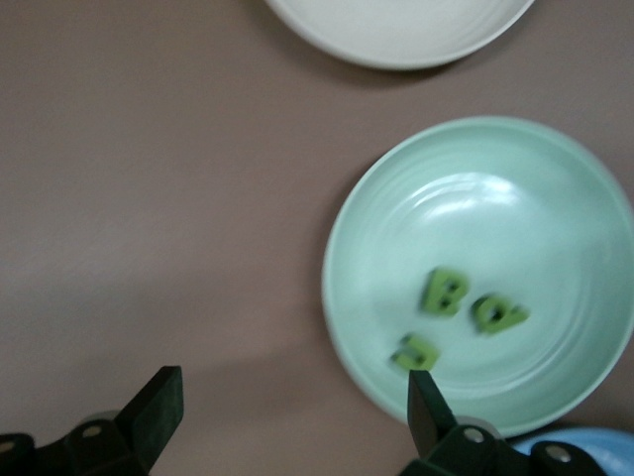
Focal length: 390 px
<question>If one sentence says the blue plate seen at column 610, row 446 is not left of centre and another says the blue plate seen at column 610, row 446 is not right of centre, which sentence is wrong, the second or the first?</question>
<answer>the second</answer>
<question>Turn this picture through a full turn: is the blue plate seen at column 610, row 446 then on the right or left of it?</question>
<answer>right</answer>
